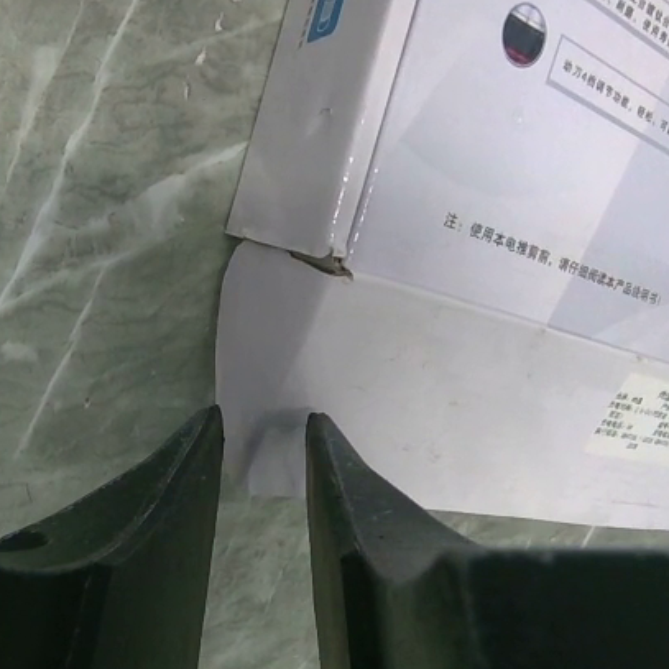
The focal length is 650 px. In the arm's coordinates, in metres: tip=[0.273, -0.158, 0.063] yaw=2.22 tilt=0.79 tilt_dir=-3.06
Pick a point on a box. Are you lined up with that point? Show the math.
Box: pixel (548, 152)
Where the gripper would land, going straight down: (204, 383)
Offset right in the picture ≈ 0.076 m
Offset up in the picture ≈ 0.063 m
Picture right, in the arm's axes = (cos(yaw), sin(yaw)) = (cos(2.22), sin(2.22)) = (-0.605, 0.797)
Picture up, in the arm's axes = (-sin(yaw), cos(yaw)) = (-0.797, -0.605)
Move = offset right × picture right + offset up × picture up = 0.076 × (-0.605, 0.797) + 0.063 × (-0.797, -0.605) = (-0.096, 0.022) m
New position = tip + move = (0.273, -0.158) + (-0.096, 0.022) = (0.177, -0.136) m
Length of the move = √((-0.096)² + 0.022²) = 0.098 m
Lined up (within 0.02 m)? 0.098 ≥ 0.02, so no
